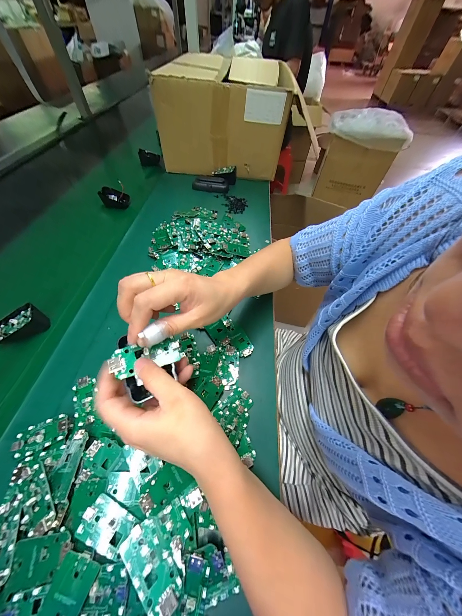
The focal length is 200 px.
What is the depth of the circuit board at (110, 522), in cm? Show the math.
Edges: (118, 503), (90, 549)
True span ≈ 5.0 cm
Apparent span = √((118 - 90)² + (549 - 503)²) = 54 px
Depth = focal length · true span / apparent span = 200 · 5.0 / 54 = 18.5 cm
